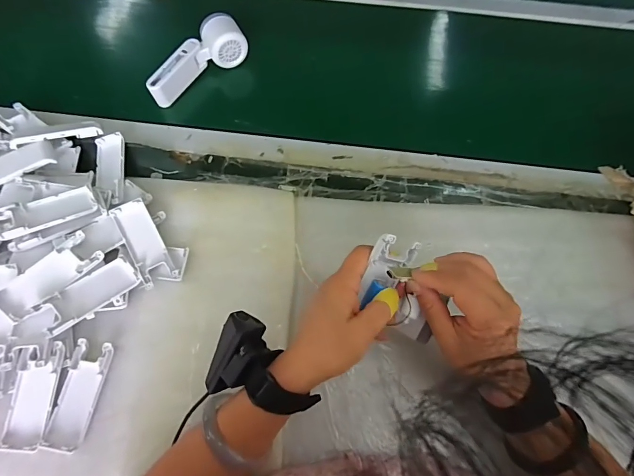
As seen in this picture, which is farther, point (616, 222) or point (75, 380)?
point (616, 222)

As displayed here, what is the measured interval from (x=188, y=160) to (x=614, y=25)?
723mm

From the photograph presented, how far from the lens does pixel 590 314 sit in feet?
1.444

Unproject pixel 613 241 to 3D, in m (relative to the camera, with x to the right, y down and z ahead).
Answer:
(0.361, 0.004, 0.458)

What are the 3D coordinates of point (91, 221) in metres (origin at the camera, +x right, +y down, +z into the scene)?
(-0.262, -0.019, 0.437)

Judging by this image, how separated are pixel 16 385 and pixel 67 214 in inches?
7.32

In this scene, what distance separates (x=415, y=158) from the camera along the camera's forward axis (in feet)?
1.732

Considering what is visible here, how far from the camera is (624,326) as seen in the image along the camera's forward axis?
0.429 m

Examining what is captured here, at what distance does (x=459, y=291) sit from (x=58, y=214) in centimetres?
43.5

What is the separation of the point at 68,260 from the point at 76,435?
0.178 meters

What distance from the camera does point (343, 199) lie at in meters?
0.490

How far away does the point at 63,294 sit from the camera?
15.75 inches

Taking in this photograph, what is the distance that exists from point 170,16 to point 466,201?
603 millimetres

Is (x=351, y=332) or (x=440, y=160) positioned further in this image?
(x=440, y=160)

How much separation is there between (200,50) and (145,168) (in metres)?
0.198

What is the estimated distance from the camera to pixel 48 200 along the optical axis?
0.441 metres

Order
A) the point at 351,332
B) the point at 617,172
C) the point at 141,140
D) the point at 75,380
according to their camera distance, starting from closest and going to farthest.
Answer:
the point at 351,332 < the point at 75,380 < the point at 617,172 < the point at 141,140

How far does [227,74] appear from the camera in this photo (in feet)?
1.941

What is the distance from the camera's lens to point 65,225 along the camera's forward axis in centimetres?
43.0

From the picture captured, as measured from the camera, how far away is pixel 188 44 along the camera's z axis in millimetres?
543

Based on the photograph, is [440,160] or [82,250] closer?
[82,250]

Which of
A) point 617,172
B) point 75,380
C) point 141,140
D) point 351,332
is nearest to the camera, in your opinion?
point 351,332

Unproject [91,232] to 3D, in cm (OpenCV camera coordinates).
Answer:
(-26.2, -0.7, 43.6)
